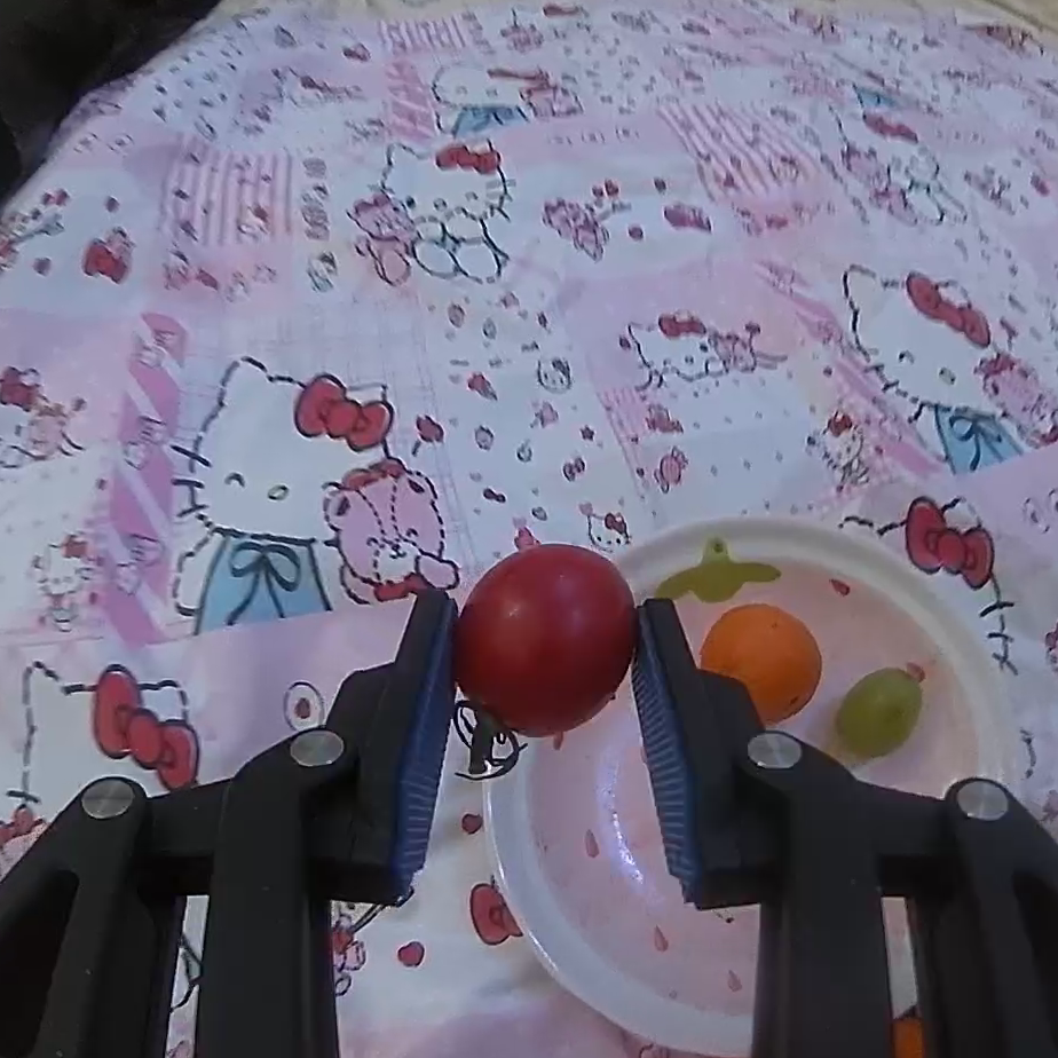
From the camera's point of view, which is nearer: the pink cartoon-cat sheet located at column 330, row 320 or the green grape located at column 877, row 712?
Answer: the green grape
the small red tomato located at column 546, row 624 broader than 5 cm
Write 1 for yes and 0 for no.
Answer: 0
the depth at the plate located at column 571, row 821 in centimetres? A rough figure will do.
Answer: roughly 21 cm
